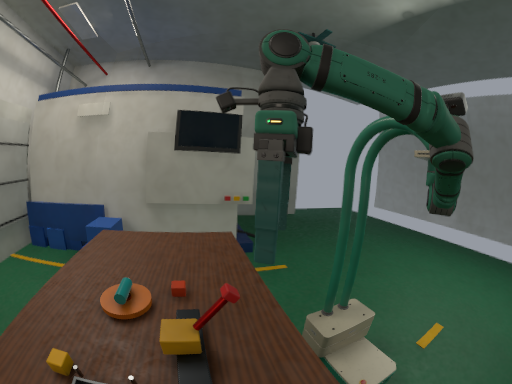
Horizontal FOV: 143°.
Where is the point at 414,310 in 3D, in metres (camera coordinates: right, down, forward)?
(1.651, 1.234, 1.429)

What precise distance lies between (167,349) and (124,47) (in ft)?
17.856

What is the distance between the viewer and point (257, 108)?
5115 millimetres

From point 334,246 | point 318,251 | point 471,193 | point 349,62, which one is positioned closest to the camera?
point 349,62

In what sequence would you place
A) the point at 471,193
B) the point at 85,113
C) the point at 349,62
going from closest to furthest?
the point at 349,62
the point at 85,113
the point at 471,193

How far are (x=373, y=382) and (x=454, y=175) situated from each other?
3.748 feet

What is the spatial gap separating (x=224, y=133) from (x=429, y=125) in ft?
8.608

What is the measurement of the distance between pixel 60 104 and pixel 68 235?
6.460 feet

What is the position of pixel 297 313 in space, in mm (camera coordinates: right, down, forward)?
(385, 1128, 1649)

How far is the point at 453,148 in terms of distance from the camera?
250mm

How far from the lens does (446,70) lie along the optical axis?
2.630 m

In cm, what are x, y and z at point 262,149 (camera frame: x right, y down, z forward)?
(0.7, -4.4, 21.0)

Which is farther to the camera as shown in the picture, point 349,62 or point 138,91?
point 138,91

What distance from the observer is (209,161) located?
105.74 inches

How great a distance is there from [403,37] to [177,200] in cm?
481.1

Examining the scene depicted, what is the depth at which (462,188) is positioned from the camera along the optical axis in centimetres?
401.3

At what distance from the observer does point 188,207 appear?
2.734 metres

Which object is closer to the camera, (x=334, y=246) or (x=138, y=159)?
(x=138, y=159)

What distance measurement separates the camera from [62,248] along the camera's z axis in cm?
202.6

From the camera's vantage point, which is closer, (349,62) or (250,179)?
(349,62)

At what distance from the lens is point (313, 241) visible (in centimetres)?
363.5

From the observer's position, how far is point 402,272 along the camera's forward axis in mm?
2265

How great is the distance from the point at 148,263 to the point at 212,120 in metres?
2.205
